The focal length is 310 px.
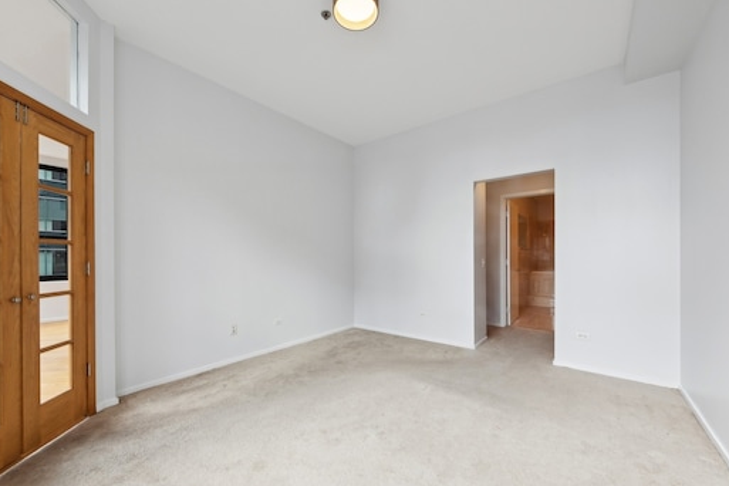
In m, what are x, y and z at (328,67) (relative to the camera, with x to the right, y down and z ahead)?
(-0.36, -1.76, 3.19)

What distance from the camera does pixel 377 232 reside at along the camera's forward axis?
5058mm

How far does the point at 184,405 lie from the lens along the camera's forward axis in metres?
2.47

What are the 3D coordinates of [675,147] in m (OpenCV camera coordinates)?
(2.87, -0.87, 2.89)

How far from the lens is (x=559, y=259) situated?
3.46 meters

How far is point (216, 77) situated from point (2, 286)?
261 centimetres

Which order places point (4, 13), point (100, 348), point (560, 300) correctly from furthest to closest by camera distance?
1. point (560, 300)
2. point (100, 348)
3. point (4, 13)

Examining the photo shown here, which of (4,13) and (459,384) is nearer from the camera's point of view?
(4,13)

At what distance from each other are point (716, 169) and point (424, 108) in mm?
2846

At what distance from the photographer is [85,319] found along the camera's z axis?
2311 mm

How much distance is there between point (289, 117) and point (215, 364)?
3231mm

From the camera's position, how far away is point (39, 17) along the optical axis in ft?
7.06

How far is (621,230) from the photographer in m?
3.10

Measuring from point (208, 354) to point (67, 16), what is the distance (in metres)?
3.02

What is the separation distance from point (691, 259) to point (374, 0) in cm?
319

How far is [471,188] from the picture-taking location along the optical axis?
13.4ft

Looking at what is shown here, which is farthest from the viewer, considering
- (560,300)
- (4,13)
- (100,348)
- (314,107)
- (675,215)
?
(314,107)

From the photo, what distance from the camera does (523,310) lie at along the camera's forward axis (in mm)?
6660

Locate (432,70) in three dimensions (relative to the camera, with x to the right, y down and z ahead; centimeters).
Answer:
(70, -176, 324)

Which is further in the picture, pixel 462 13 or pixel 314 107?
pixel 314 107

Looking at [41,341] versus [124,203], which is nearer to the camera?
[41,341]

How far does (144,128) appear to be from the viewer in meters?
2.88

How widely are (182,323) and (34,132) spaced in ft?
6.11
